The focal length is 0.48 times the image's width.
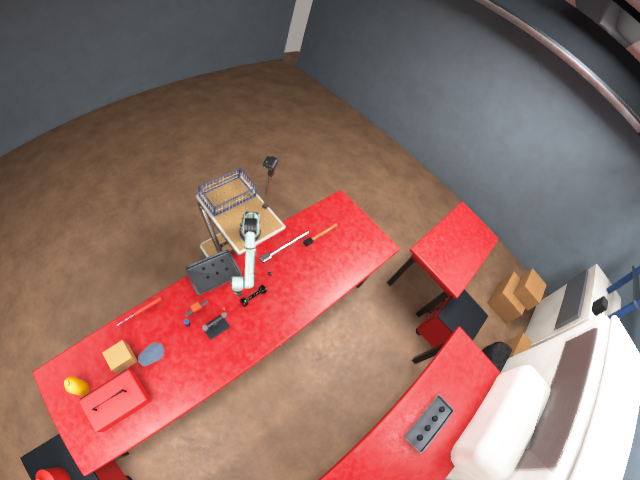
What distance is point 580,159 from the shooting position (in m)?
3.08

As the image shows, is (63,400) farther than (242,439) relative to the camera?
No

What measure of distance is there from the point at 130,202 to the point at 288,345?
2604 millimetres

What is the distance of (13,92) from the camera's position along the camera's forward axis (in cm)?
263.4

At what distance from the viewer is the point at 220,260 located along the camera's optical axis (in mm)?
2345

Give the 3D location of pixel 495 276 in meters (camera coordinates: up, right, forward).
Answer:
(-0.562, 2.703, 4.206)

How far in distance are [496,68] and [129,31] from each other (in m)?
5.68

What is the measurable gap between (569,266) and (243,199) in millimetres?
4903

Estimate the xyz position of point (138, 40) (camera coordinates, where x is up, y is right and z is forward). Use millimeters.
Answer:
(3338, -3037, 3776)

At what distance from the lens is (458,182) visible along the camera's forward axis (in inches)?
191.21

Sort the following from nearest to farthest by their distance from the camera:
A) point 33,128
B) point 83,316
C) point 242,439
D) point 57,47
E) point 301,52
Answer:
point 242,439, point 83,316, point 57,47, point 33,128, point 301,52

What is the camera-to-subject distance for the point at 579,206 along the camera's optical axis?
336.2 cm

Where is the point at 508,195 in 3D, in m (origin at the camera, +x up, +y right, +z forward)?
(0.707, 2.996, 4.242)

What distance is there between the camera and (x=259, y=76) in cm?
566.0

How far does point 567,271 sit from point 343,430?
13.895 feet

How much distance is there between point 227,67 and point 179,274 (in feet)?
15.60

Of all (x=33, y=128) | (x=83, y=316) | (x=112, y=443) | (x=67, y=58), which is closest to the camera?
(x=112, y=443)

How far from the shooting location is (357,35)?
15.625 ft

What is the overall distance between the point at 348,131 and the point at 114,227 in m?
4.03

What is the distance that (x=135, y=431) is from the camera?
148.7cm

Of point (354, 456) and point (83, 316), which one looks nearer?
point (354, 456)

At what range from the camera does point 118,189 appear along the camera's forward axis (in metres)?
3.41
